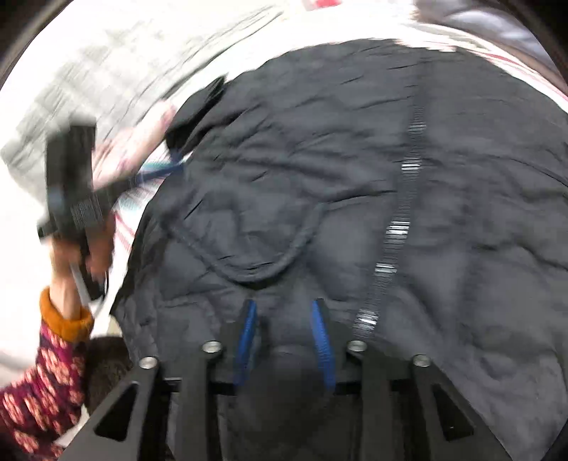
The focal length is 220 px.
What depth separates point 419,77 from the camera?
183mm

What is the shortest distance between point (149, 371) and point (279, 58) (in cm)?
52.3

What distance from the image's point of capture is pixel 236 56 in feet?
2.024

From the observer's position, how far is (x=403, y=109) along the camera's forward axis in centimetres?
17.4

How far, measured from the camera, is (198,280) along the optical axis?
18.1 cm

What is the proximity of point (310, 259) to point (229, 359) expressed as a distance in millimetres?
93

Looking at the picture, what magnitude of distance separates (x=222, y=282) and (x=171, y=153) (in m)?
0.325

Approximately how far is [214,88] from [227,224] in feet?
1.012

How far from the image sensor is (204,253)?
18.3cm

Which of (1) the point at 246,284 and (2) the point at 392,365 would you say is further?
(1) the point at 246,284

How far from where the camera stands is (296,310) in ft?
0.459

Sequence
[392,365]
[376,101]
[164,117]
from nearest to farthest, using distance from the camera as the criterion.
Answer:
1. [392,365]
2. [376,101]
3. [164,117]

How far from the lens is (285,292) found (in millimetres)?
150

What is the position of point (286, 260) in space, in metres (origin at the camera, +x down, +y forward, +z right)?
(0.013, 0.154, 0.000)

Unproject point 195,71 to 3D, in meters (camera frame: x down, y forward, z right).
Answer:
(-0.777, 0.708, -0.416)

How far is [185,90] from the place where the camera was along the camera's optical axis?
682 mm

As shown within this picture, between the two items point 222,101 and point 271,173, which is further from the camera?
point 222,101
